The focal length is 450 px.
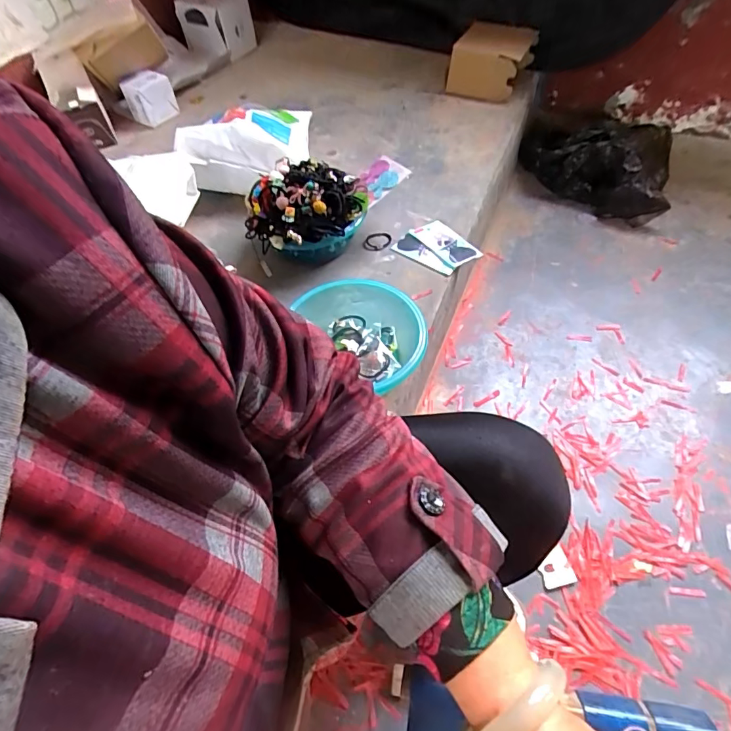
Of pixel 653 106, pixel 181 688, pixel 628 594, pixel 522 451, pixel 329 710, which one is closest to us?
pixel 181 688

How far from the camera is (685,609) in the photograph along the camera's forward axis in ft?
2.25

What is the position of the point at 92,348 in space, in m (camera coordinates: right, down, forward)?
(-0.105, -0.006, 0.175)

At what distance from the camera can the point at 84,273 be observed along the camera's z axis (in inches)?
6.49

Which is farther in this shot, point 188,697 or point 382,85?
point 382,85

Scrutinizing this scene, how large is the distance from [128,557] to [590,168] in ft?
4.21

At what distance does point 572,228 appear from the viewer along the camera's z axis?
1.19 m

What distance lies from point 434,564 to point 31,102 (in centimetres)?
28.4

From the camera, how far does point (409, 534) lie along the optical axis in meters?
0.27

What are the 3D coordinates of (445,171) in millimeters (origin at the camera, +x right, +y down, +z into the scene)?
(190, -461, 1081)

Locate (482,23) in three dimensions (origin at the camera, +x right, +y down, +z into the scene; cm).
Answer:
(32.6, -95.0, 126.5)

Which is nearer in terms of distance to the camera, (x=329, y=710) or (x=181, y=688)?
(x=181, y=688)

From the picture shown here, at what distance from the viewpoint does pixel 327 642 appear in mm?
408

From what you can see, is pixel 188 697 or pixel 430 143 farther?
pixel 430 143

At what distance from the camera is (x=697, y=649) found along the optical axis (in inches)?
25.91

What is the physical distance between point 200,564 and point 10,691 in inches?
3.21

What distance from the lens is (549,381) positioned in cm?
92.6

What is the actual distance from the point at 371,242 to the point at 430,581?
77.2cm

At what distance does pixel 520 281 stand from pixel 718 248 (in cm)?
49.7

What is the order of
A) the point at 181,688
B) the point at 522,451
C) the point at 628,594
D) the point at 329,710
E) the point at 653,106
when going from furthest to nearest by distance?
the point at 653,106 > the point at 628,594 > the point at 329,710 > the point at 522,451 > the point at 181,688

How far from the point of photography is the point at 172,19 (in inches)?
67.84

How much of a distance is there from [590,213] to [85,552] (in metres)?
1.35

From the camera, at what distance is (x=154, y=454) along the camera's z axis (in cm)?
19.6
